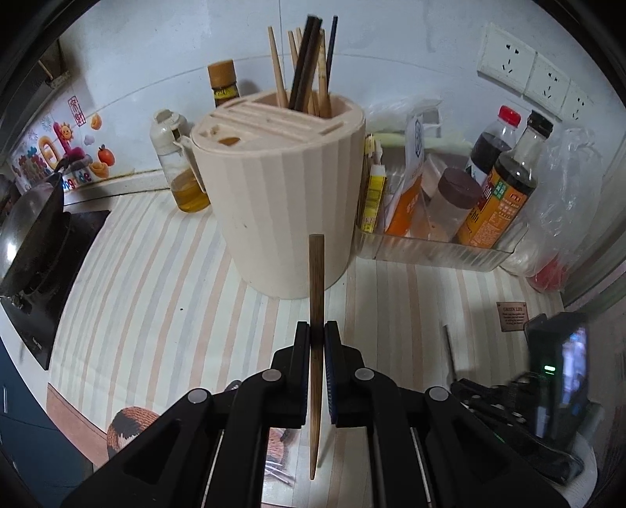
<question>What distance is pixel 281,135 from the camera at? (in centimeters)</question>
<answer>14.5</answer>
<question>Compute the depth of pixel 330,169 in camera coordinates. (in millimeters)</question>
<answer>158</answer>
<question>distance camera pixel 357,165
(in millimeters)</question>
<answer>177</answer>
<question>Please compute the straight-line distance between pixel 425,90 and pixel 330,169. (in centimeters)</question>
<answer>22.7</answer>
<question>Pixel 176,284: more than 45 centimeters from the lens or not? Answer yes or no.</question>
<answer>No.</answer>
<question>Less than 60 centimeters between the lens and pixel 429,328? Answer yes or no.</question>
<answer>Yes.</answer>
